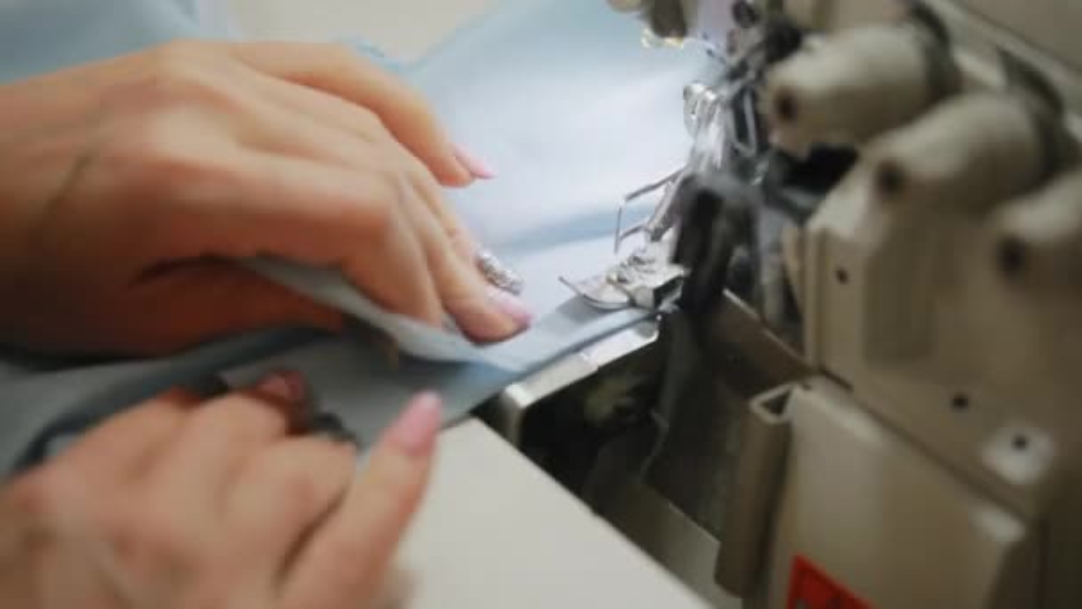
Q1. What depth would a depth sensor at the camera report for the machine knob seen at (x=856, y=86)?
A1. 39.6 cm

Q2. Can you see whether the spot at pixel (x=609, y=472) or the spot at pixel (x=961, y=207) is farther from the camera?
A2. the spot at pixel (x=609, y=472)

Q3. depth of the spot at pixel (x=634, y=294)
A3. 49.8 cm

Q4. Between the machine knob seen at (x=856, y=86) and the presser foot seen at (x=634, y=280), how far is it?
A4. 11.7 cm

